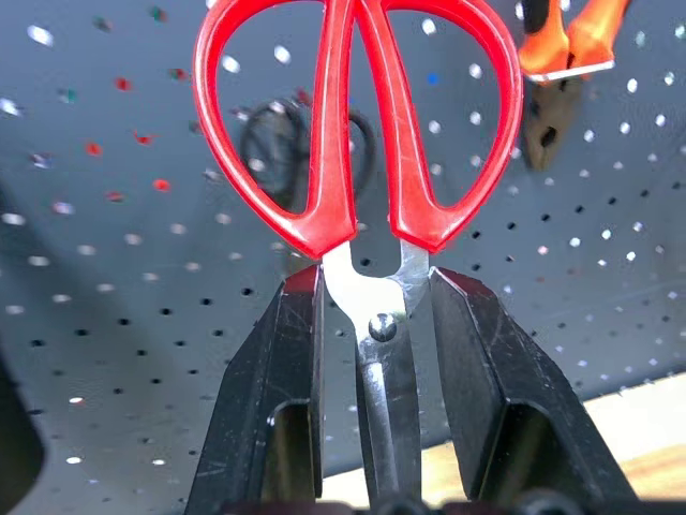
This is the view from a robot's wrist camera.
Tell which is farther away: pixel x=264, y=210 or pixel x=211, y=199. pixel x=211, y=199
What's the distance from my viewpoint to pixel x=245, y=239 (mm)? 234 millimetres
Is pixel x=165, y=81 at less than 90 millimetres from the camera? no
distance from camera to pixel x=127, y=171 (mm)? 209 millimetres
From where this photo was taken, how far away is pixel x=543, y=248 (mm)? 277 millimetres
